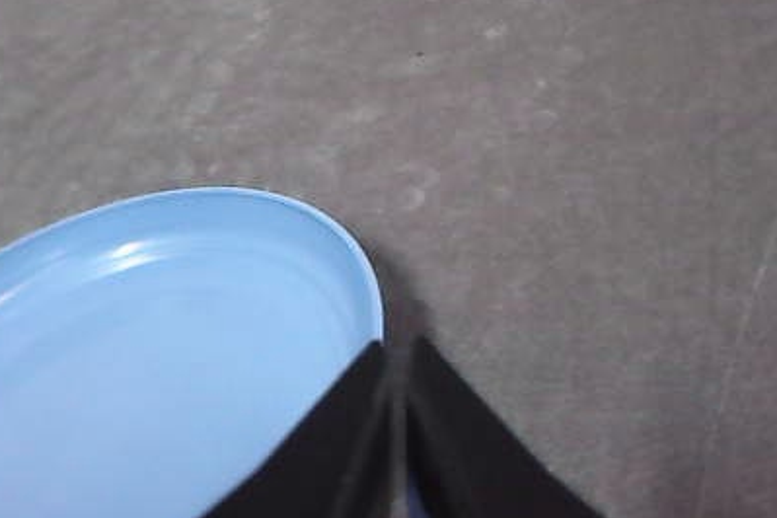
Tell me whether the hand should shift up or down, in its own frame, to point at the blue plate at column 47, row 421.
down

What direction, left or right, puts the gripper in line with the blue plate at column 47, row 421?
left

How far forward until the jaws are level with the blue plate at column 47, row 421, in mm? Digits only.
137

